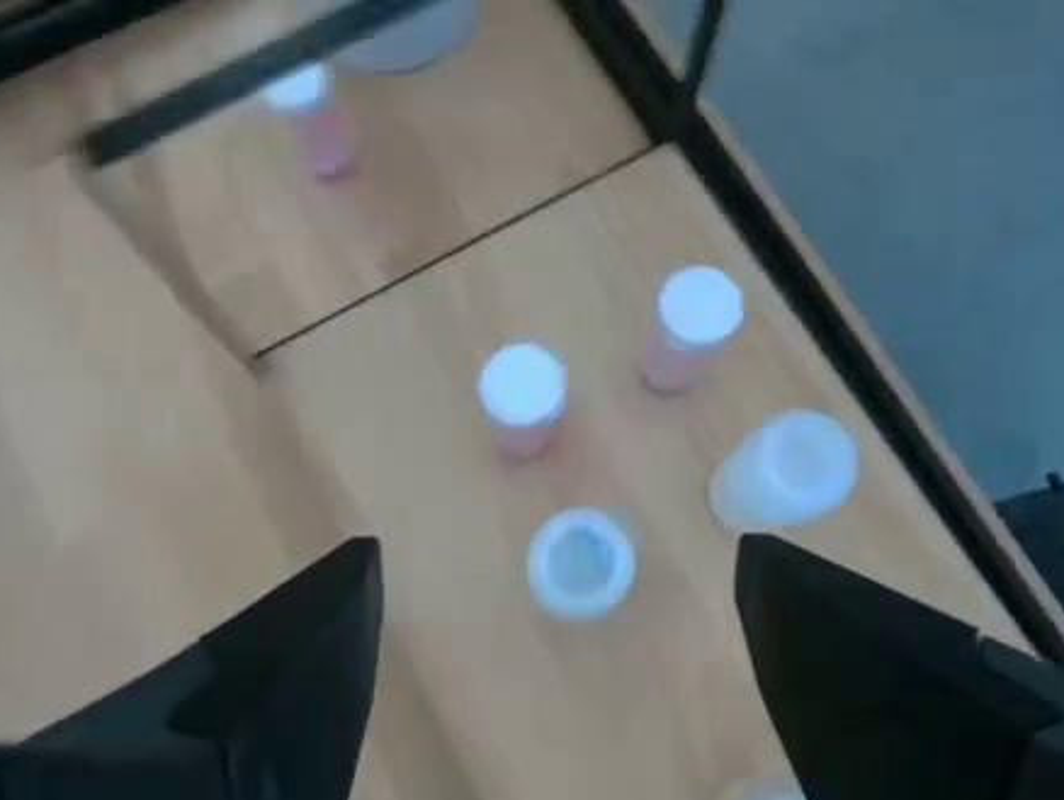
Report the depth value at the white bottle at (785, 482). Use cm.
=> The camera is 24.2 cm from the white bottle at (785, 482).
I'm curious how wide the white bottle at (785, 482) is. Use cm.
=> Just about 3.5 cm.
